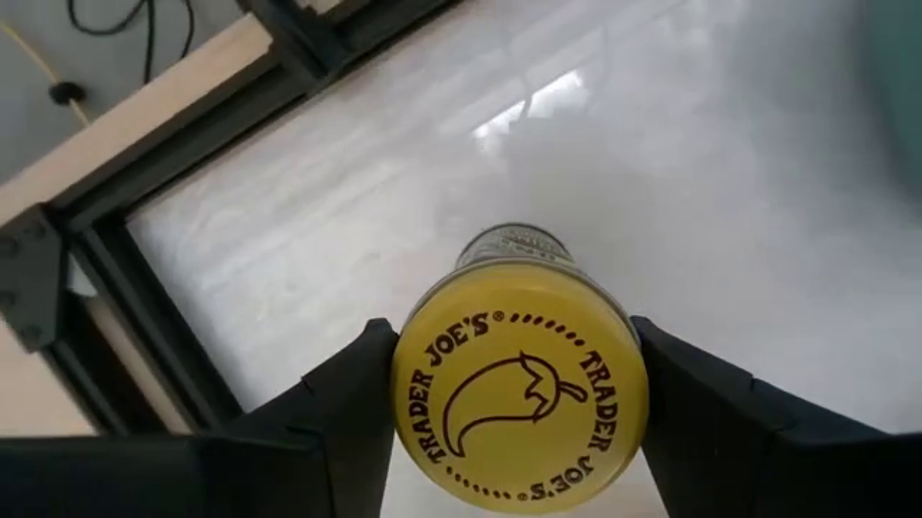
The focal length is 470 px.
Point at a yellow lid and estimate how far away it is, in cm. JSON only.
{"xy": [520, 374], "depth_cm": 8.0}
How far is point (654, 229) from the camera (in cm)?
20.1
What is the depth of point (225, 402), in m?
0.231
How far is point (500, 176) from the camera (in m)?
0.203
